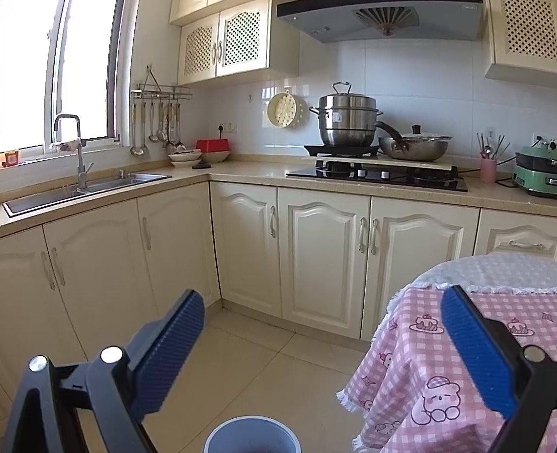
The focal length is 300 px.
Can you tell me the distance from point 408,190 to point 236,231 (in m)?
0.844

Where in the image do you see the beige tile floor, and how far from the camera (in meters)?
(246, 349), 1.375 meters

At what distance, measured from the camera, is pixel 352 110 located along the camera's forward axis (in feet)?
4.086

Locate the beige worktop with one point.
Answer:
[251, 171]

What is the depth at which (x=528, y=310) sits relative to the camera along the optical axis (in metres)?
0.374

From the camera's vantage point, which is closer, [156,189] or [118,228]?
[118,228]

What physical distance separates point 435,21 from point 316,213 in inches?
41.22

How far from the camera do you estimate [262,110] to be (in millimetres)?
1871

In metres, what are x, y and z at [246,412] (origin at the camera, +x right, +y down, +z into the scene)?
(-0.147, 0.714, 0.996)

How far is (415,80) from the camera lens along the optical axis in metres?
1.322

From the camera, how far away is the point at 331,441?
84.3cm

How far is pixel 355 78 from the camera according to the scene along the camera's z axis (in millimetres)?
1496

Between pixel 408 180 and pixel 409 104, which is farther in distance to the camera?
pixel 409 104

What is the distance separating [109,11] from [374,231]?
6.680ft

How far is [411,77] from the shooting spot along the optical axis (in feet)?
4.364

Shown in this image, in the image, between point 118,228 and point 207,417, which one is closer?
point 207,417

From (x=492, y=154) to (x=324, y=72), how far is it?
104.6cm

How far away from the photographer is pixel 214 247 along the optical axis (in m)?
1.590

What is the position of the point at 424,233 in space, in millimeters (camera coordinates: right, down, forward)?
(522, 30, 993)
